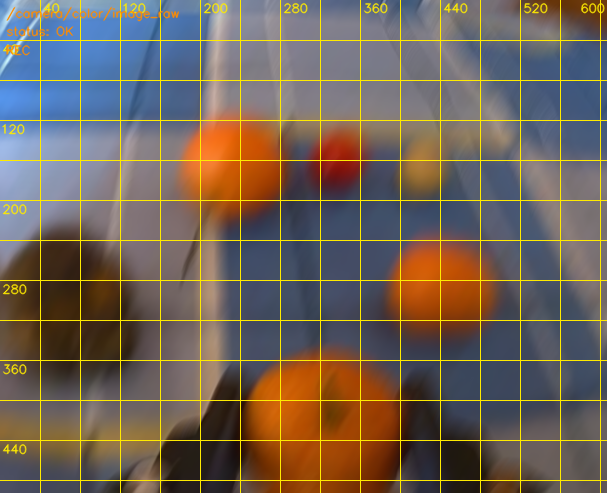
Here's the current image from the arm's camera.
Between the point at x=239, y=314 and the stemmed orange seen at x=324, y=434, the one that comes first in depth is the stemmed orange seen at x=324, y=434.
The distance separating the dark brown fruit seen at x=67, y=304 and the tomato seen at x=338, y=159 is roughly thirteen centimetres.
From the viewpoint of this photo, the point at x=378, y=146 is twenty-four centimetres away.
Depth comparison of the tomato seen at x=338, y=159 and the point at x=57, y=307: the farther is the tomato seen at x=338, y=159.
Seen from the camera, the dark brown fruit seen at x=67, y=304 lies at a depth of thirteen centimetres.
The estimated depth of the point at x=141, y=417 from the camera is fourteen centimetres.
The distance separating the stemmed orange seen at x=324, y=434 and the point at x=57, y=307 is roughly nine centimetres.
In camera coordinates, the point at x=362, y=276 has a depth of nineteen centimetres.
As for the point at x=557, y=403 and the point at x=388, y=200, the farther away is the point at x=388, y=200.
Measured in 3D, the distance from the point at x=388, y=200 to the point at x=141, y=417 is fourteen centimetres.
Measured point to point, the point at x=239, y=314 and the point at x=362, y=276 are five centimetres apart.
